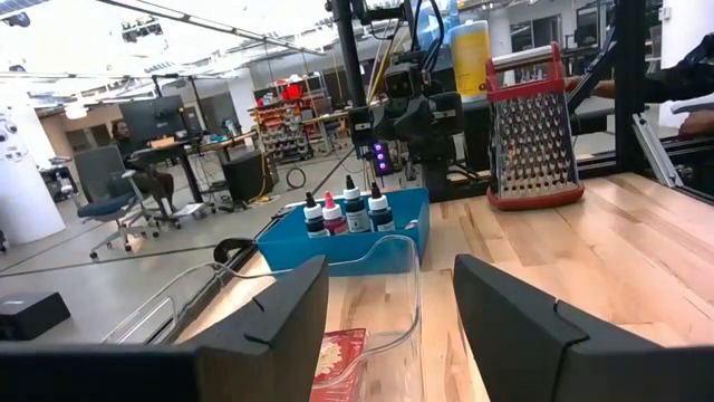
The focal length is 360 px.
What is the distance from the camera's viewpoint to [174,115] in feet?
12.838

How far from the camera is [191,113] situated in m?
4.514

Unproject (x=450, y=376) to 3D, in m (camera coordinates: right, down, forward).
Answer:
(0.078, 0.149, 0.311)

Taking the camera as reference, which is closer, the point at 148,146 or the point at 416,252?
the point at 416,252

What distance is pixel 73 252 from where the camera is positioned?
397.6 cm

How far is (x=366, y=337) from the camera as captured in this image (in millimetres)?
373

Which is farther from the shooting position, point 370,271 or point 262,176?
point 262,176

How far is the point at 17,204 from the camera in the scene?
433.5 centimetres

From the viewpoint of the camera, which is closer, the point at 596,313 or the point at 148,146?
the point at 596,313

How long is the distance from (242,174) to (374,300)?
4.418m

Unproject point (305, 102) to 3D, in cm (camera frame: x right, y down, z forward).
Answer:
(-74.5, -138.0, 488.6)

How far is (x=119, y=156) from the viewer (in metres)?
3.794

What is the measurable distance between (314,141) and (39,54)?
11.241ft

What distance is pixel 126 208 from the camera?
12.559 feet

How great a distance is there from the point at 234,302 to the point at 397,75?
1.389 feet

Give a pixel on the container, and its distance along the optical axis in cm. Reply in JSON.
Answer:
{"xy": [379, 262], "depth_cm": 50.4}

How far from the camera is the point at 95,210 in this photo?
368.4 centimetres

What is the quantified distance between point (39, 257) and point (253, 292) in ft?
16.258
